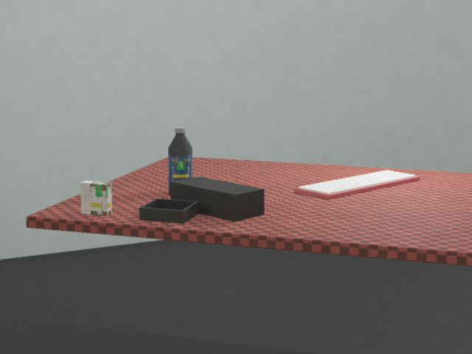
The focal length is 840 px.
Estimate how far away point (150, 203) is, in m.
2.131
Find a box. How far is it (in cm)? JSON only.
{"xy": [220, 198], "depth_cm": 209.3}
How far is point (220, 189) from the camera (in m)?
2.114
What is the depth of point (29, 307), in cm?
368.1
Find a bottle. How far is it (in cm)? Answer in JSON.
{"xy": [179, 158], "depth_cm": 234.4}
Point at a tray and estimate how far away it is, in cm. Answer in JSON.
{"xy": [169, 214], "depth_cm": 205.3}
